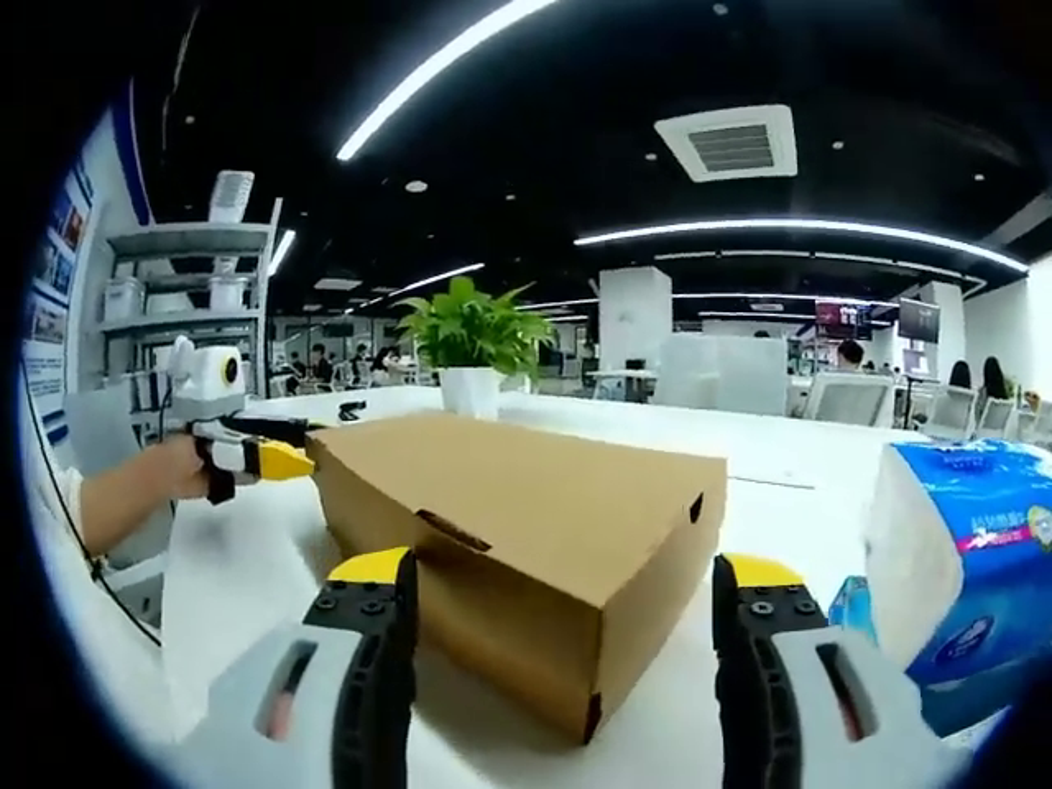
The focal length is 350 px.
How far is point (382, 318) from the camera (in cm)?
505.1
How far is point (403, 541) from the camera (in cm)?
13.2
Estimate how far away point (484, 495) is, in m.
0.145
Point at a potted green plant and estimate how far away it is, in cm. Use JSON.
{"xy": [472, 336], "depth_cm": 72.4}
